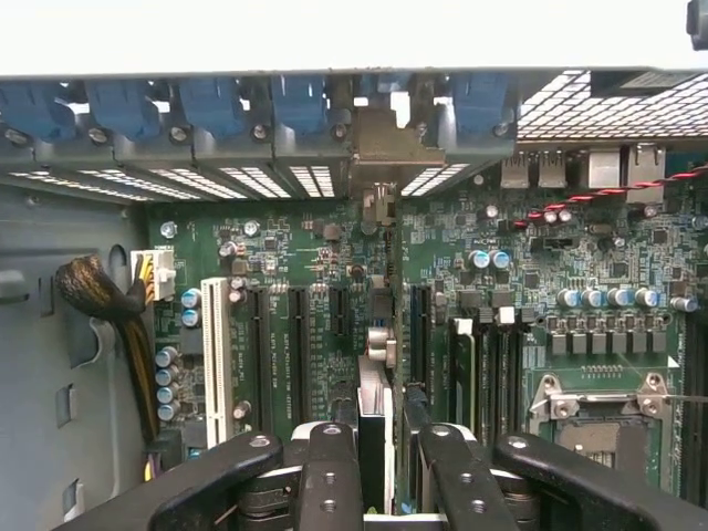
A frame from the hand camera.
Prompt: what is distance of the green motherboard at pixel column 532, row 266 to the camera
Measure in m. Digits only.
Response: 0.222

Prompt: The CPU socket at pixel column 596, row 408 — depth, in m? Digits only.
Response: 0.226

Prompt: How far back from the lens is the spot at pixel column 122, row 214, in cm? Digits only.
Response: 20.6

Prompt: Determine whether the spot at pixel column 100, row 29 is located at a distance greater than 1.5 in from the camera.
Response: yes

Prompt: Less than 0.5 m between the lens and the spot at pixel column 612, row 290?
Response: yes

